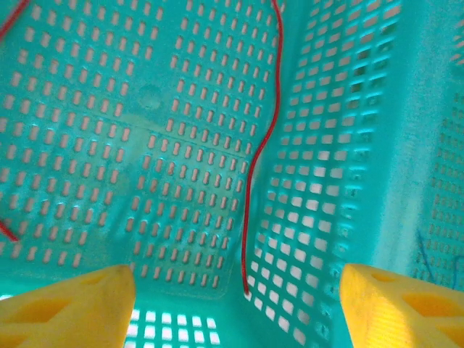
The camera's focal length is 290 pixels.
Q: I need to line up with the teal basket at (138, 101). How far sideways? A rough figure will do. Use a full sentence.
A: The horizontal offset in the image from the tool tip to the teal basket is 69mm left.
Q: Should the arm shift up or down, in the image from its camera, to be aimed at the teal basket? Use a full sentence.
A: For the fingers to point right at the teal basket, the wrist-cam view says move up.
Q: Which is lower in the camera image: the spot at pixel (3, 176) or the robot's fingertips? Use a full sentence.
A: In the camera image, the robot's fingertips appear lower than the spot at pixel (3, 176).
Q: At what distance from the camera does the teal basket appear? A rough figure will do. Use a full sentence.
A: Relative to the camera, the teal basket sits at a depth of 200mm.
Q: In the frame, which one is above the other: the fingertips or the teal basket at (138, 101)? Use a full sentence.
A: In the frame, the teal basket at (138, 101) is above the fingertips.
